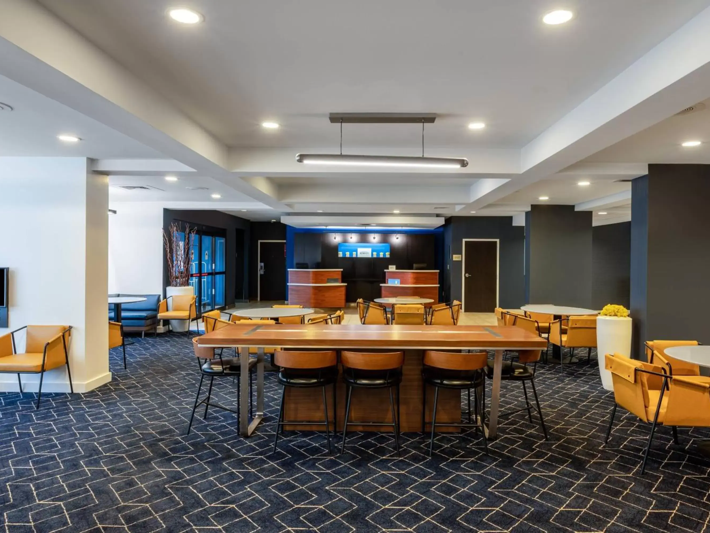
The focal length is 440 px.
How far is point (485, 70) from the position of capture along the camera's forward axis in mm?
3110

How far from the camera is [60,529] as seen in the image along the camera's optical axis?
2.73 m

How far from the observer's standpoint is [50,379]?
5602 mm

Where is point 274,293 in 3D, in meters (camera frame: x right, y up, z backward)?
(-2.98, -1.02, -16.43)

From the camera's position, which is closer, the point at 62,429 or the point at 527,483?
the point at 527,483

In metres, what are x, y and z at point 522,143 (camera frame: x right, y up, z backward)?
(1.99, 1.45, -5.11)

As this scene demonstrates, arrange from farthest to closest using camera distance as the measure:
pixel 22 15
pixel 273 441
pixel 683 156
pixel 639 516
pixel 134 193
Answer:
pixel 134 193, pixel 683 156, pixel 273 441, pixel 639 516, pixel 22 15

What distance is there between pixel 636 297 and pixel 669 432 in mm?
2317

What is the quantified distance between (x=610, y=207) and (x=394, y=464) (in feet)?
27.0

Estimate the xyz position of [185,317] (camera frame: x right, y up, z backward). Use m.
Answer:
(-3.56, -1.08, -9.32)

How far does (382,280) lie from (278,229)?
4285 millimetres

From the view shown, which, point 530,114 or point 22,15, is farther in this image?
point 530,114

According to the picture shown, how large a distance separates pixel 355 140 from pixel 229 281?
9.88 meters

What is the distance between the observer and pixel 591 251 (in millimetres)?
9688

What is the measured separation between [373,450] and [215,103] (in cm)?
336

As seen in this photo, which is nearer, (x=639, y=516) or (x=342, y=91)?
(x=639, y=516)

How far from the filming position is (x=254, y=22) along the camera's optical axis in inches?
99.5

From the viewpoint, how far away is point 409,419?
13.9ft

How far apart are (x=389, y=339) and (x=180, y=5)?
111 inches

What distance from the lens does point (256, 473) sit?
3.41 meters

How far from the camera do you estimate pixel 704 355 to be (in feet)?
11.6

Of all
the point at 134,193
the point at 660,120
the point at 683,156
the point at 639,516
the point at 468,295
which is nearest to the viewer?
the point at 639,516

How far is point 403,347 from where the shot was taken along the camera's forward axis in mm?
3838
